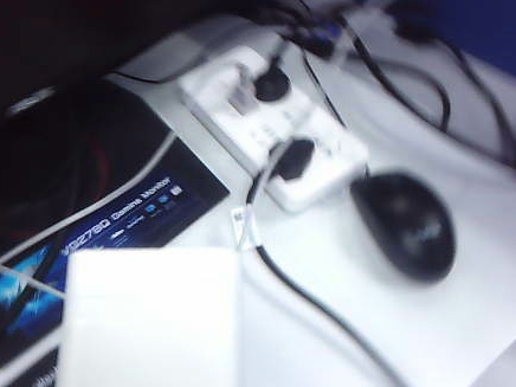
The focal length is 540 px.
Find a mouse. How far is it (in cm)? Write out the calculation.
Position in the image: (404, 226)
Opposite edges: (379, 174), (442, 277)
Apparent size = sqrt((442 - 379)^2 + (277 - 174)^2) = 121 px
Real size: about 9.8 cm
Distance from the camera = focal length * real size / apparent size = 540 * 9.8 / 121 = 43.7 cm
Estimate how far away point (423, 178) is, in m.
0.49
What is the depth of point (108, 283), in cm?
9.0
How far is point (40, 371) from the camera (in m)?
0.38
